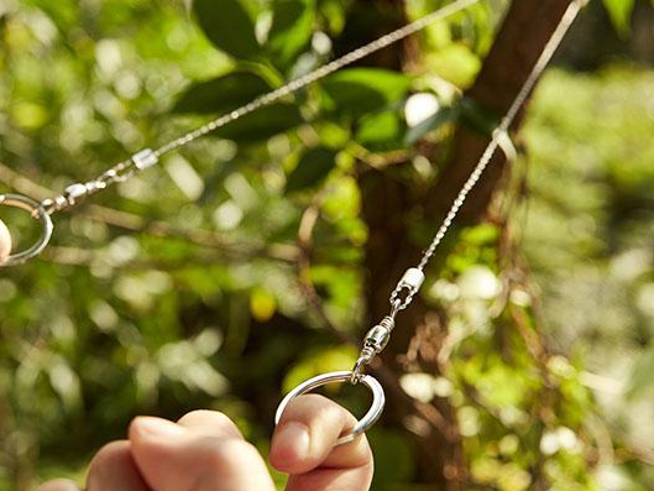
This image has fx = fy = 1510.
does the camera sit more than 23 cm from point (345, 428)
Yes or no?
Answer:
yes
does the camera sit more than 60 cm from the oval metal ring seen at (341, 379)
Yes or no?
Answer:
no
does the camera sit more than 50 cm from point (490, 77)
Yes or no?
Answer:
yes
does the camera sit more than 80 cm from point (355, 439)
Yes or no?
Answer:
no
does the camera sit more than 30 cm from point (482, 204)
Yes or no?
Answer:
yes
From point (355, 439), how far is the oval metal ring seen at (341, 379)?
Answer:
around 0.044 m
